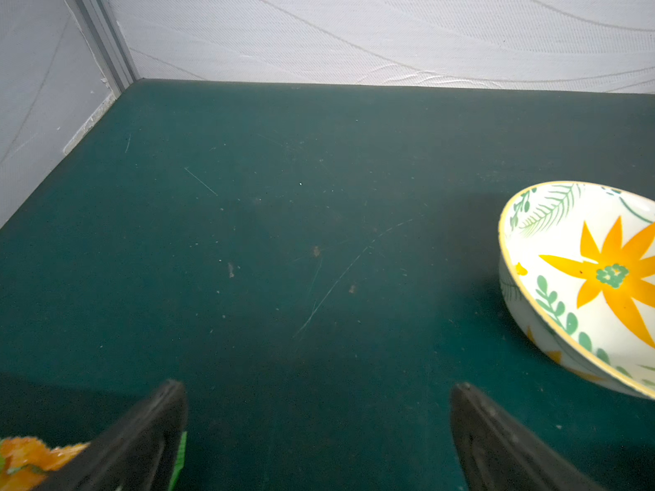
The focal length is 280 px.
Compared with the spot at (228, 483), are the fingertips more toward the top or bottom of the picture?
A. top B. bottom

A

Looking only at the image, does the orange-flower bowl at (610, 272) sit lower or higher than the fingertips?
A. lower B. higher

B

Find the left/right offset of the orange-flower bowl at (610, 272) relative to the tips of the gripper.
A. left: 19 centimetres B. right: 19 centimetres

B

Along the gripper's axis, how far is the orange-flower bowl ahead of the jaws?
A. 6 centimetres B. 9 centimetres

B

